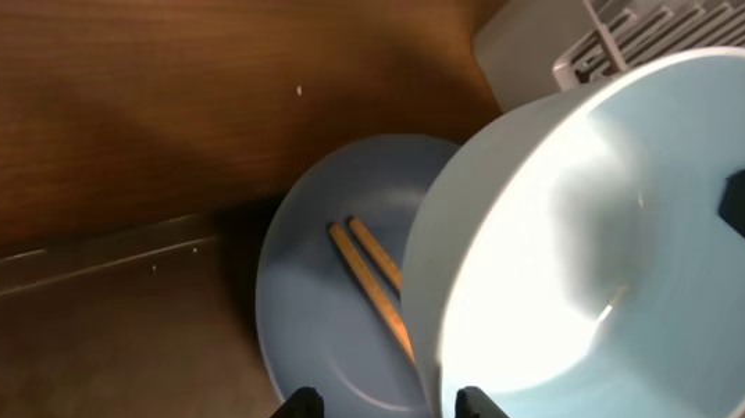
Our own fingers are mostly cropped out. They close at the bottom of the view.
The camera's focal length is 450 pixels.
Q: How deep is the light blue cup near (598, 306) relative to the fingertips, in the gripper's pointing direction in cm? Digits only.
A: 7.0
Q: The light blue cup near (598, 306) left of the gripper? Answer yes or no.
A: No
